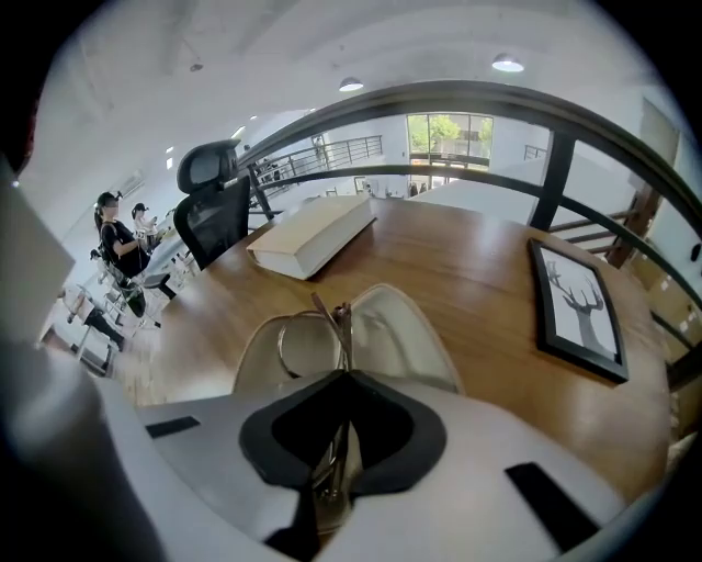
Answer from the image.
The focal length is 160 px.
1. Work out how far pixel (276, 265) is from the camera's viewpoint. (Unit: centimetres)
24.3 cm
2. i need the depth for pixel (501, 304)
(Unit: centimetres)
13.9 cm
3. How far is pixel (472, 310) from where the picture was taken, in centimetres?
14.5 cm
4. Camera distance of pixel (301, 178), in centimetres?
68.1 cm
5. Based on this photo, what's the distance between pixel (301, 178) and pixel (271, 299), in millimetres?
706 mm
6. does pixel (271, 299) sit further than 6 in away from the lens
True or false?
true
